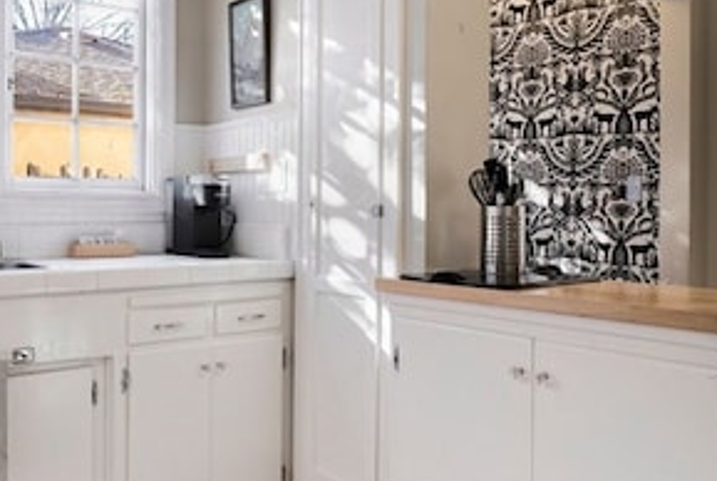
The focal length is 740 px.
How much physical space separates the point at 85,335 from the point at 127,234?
910 millimetres

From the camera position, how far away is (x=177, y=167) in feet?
11.1

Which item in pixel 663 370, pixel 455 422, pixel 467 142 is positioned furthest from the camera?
pixel 467 142

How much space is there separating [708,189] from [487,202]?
6.32 ft

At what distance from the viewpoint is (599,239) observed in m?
4.25

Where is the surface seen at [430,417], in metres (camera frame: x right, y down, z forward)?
(0.19, 0.49, 2.12)

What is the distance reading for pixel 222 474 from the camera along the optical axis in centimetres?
275

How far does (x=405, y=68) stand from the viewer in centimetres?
247

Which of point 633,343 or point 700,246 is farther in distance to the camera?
point 700,246

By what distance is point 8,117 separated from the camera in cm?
289

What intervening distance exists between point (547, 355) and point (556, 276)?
0.53m

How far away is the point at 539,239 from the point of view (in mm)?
4640

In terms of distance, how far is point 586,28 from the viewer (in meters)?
4.35

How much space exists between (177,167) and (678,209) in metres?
2.36

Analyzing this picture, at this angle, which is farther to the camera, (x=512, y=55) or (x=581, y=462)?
(x=512, y=55)

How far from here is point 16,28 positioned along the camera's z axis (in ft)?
9.60

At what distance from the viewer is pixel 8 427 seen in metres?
2.22

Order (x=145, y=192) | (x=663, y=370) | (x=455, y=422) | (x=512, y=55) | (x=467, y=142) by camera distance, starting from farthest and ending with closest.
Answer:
1. (x=512, y=55)
2. (x=145, y=192)
3. (x=467, y=142)
4. (x=455, y=422)
5. (x=663, y=370)

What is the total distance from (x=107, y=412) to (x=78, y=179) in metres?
1.13

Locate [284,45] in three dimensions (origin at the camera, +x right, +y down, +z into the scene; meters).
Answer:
(-0.31, -0.80, 2.98)

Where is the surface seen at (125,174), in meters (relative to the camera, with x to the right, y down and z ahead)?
(-1.07, -0.30, 3.28)

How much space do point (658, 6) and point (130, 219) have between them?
112 inches

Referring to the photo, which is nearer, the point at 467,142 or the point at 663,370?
the point at 663,370
